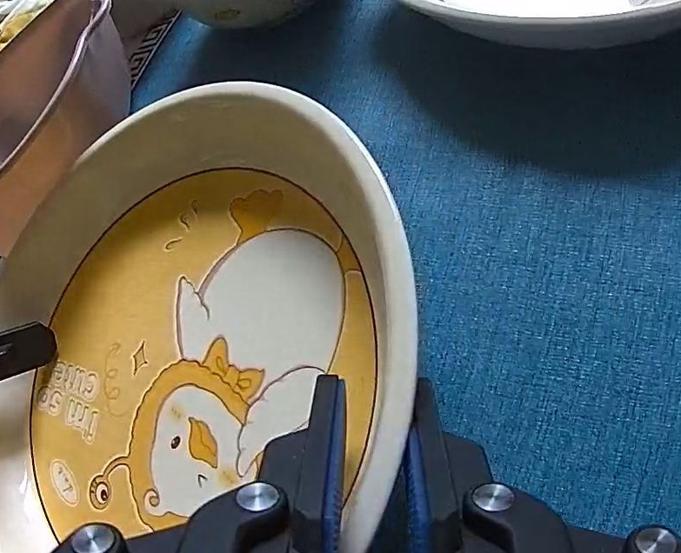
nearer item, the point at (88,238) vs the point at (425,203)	the point at (425,203)
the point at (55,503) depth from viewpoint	0.174 metres
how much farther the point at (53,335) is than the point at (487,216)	0.046 metres
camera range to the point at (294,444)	0.098 metres
